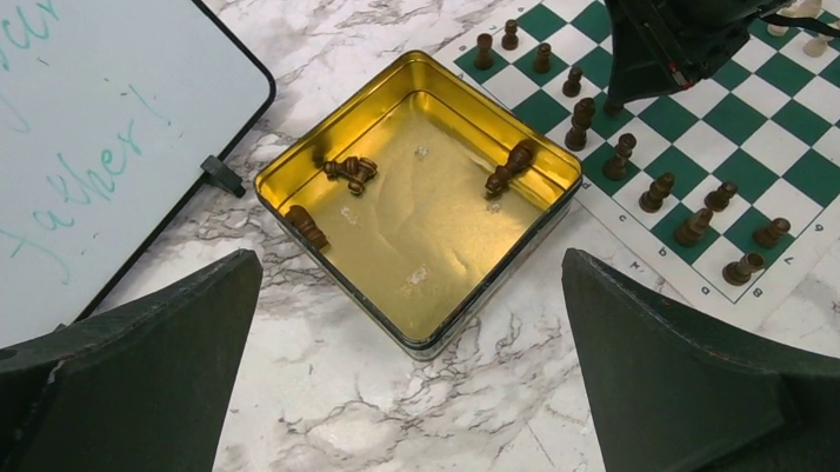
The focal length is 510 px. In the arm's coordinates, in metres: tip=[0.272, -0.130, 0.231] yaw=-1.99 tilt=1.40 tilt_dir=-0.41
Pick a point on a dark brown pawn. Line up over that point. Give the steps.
Dark brown pawn: at (659, 190)
Going straight down, the gripper lands at: (440, 390)
Gap right in the picture ≈ 0.158 m
Gap up in the picture ≈ 0.126 m
Picture right, in the arm's axes = (cos(yaw), sin(yaw)) = (cos(-1.99), sin(-1.99)) = (-0.407, -0.913)
Picture up, in the arm's axes = (-sin(yaw), cos(yaw)) = (0.913, -0.407)
Move = gap right × picture right + gap up × picture up = 0.158 × (-0.407, -0.913) + 0.126 × (0.913, -0.407) = (0.051, -0.196) m
New position = tip + move = (0.272, -0.130) + (0.051, -0.196) = (0.323, -0.326) m
Distance to move = √(0.051² + (-0.196)²) = 0.203 m
Lined up already (within 0.02 m)? 0.203 ≥ 0.02, so no
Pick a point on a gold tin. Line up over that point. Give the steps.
Gold tin: at (420, 254)
Going straight down, the gripper lands at: (440, 390)
Gap right in the picture ≈ -0.014 m
Gap up in the picture ≈ 0.096 m
Picture right, in the arm's axes = (cos(yaw), sin(yaw)) = (cos(-1.99), sin(-1.99)) = (-0.407, -0.913)
Picture up, in the arm's axes = (-sin(yaw), cos(yaw)) = (0.913, -0.407)
Move = gap right × picture right + gap up × picture up = -0.014 × (-0.407, -0.913) + 0.096 × (0.913, -0.407) = (0.093, -0.026) m
New position = tip + move = (0.272, -0.130) + (0.093, -0.026) = (0.365, -0.156) m
Distance to move = √(0.093² + (-0.026)²) = 0.097 m
Lined up already (within 0.02 m)? 0.097 ≥ 0.02, so no
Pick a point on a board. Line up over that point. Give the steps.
Board: at (773, 127)
Going straight down, the gripper lands at: (440, 390)
Gap right in the picture ≈ 0.275 m
Gap up in the picture ≈ 0.196 m
Picture right, in the arm's axes = (cos(yaw), sin(yaw)) = (cos(-1.99), sin(-1.99)) = (-0.407, -0.913)
Picture up, in the arm's axes = (-sin(yaw), cos(yaw)) = (0.913, -0.407)
Move = gap right × picture right + gap up × picture up = 0.275 × (-0.407, -0.913) + 0.196 × (0.913, -0.407) = (0.067, -0.331) m
New position = tip + move = (0.272, -0.130) + (0.067, -0.331) = (0.339, -0.461) m
Distance to move = √(0.067² + (-0.331)²) = 0.338 m
Lined up already (within 0.02 m)? 0.338 ≥ 0.02, so no
